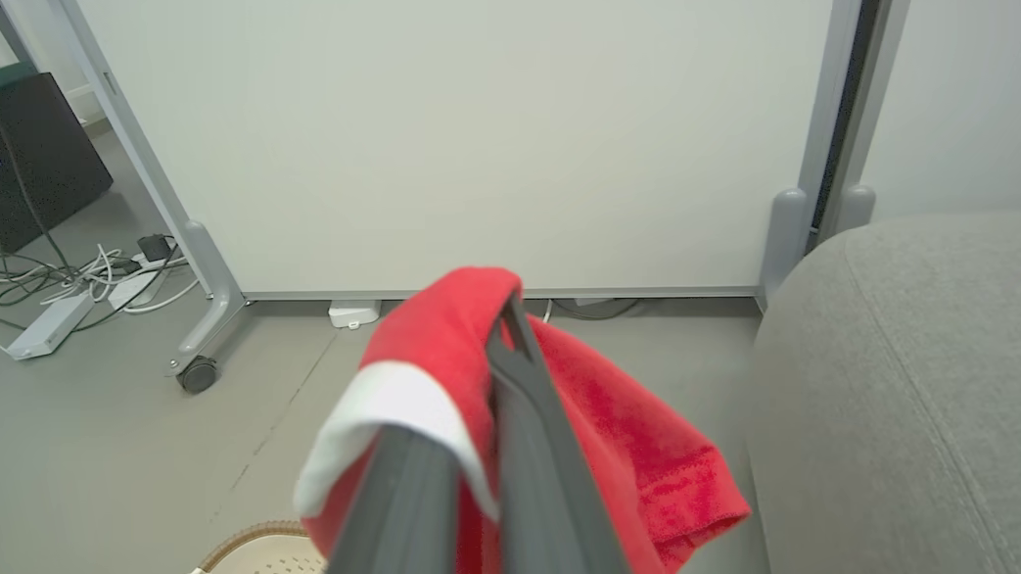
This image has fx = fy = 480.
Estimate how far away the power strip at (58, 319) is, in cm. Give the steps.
Actual size ~ 21.4 cm
Edge pixels: (20, 360), (85, 292)
Size in the image = sqrt((85 - 20)**2 + (360 - 292)**2) = 94 px
Depth = focal length * actual size / size in the image = 480 * 21.4 / 94 = 109.3 cm
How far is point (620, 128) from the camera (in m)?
0.610
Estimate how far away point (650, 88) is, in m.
0.575
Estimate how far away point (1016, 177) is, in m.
0.549
